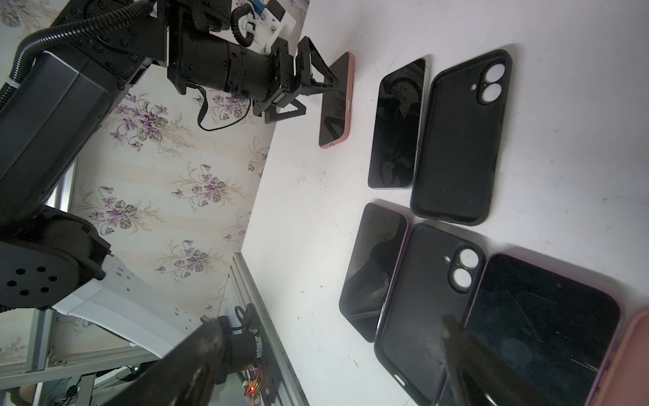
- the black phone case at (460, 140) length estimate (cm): 15.4
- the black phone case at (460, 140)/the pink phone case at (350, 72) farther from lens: pink phone case
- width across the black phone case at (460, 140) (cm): 7.3
